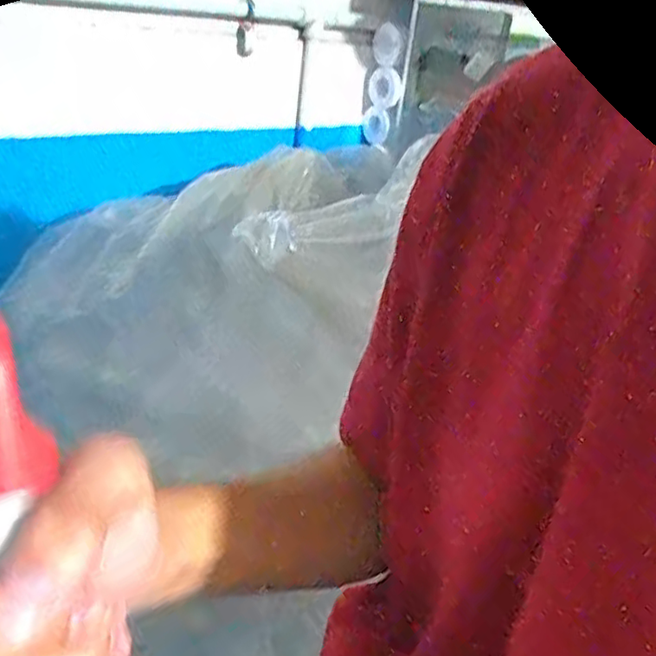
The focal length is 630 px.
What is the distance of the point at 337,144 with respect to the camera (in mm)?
1184

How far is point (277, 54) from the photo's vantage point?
3.109ft

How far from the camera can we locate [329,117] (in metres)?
1.13

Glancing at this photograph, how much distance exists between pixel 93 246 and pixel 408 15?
60.4 centimetres

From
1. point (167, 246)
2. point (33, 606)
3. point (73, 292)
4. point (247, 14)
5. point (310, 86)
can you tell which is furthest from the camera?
point (310, 86)

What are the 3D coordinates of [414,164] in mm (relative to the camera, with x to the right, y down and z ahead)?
(111, -211, 816)

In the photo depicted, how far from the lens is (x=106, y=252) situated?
2.327 ft

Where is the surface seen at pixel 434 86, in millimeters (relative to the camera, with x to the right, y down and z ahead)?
(170, -388, 1020)

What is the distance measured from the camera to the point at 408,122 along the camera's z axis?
1.03m

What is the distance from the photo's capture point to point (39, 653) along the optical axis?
156 millimetres

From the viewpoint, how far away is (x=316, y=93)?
1064mm

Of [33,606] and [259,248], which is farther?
[259,248]

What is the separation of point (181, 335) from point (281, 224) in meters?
0.21

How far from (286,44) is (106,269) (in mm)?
481

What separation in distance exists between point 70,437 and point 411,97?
722 millimetres

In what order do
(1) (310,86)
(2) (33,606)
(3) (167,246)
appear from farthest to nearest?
(1) (310,86) > (3) (167,246) > (2) (33,606)

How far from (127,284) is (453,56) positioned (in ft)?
2.09

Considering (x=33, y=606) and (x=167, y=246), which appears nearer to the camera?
(x=33, y=606)

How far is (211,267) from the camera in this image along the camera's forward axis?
825 mm

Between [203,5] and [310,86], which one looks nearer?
[203,5]

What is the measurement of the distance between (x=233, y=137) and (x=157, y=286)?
59.0 centimetres

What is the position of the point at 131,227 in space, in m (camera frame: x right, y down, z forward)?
(-0.233, -0.119, 0.750)

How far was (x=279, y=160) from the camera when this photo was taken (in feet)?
2.73
